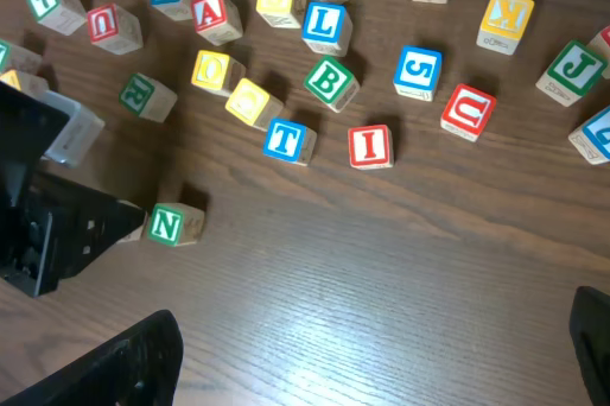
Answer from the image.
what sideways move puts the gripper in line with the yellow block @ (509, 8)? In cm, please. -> right: 10.4 centimeters
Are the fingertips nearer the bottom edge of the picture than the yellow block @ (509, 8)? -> yes
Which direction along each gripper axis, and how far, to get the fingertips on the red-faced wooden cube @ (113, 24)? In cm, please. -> left: 22.2 centimeters, up: 6.5 centimeters and forward: 29.4 centimeters
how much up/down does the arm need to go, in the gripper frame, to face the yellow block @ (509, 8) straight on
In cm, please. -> up: 7.6 centimeters
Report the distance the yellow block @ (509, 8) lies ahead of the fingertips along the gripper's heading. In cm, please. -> 23.0 centimeters
